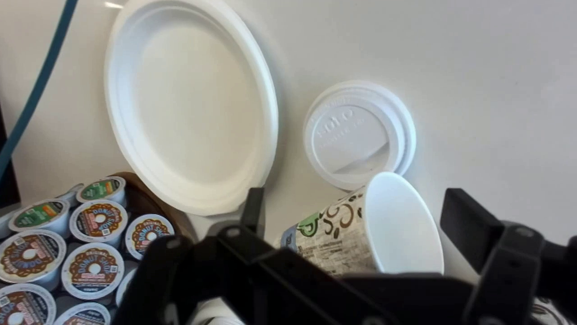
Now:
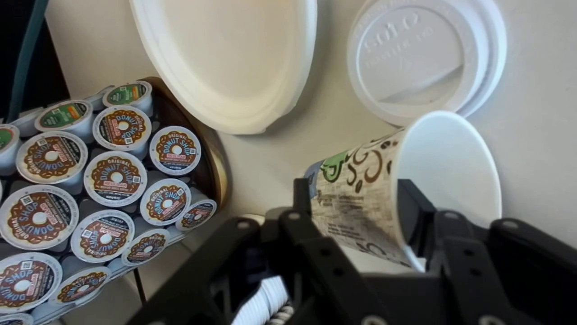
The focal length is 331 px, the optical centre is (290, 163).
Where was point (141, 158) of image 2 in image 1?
[117, 248]
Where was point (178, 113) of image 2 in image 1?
[150, 203]
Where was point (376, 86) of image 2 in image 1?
[329, 162]
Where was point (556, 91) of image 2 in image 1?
[453, 155]
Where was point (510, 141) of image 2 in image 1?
[432, 193]
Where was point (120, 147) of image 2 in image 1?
[97, 239]
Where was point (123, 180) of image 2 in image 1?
[101, 271]
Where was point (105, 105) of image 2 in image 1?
[80, 201]
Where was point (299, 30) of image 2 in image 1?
[264, 125]
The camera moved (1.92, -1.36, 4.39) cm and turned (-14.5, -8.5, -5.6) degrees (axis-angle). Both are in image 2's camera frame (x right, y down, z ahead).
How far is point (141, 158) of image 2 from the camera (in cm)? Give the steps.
Match in image 1: (117, 248)
Lens distortion: small
Corrected for the turn = (117, 248) rotated by (14.5, 8.5, 5.6) degrees = (176, 147)
Shift in x = 176 − 141 = 35 px
Pixels from centre = 176 − 290 = -114 px
Depth = (focal length × move right − pixels from centre × move ahead) ÷ shift = (331 × 1.92 − (-114) × 4.39) ÷ 35 = (635.52 − (-500.46)) ÷ 35 = 1135.98 ÷ 35 = 32.5 cm
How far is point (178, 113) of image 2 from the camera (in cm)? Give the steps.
Match in image 1: (150, 203)
Lens distortion: small
Corrected for the turn = (150, 203) rotated by (14.5, 8.5, 5.6) degrees = (205, 108)
Shift in x = 205 − 178 = 27 px
Pixels from centre = 205 − 290 = -85 px
Depth = (focal length × move right − pixels from centre × move ahead) ÷ shift = (331 × 1.92 − (-85) × 4.39) ÷ 27 = (635.52 − (-373.15)) ÷ 27 = 1008.67 ÷ 27 = 37.4 cm
